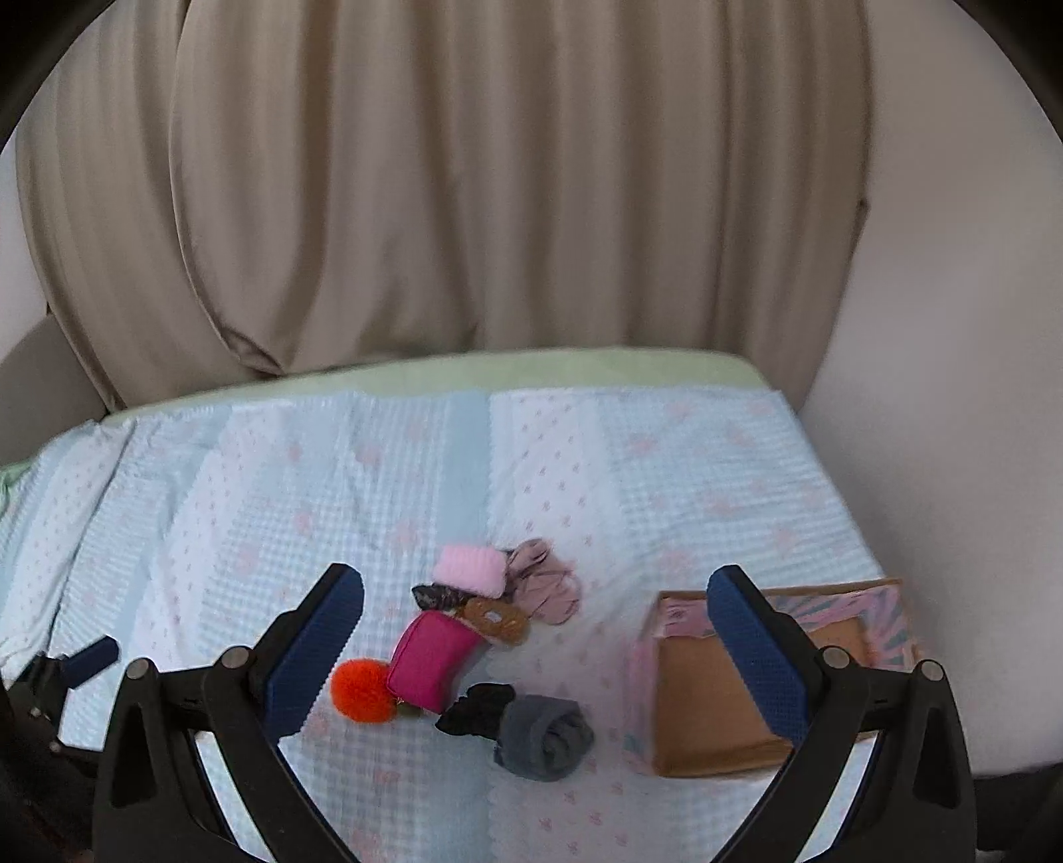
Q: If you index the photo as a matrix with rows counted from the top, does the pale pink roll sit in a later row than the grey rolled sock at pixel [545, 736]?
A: No.
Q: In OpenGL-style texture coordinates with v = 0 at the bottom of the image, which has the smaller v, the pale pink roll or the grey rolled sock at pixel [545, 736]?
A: The grey rolled sock.
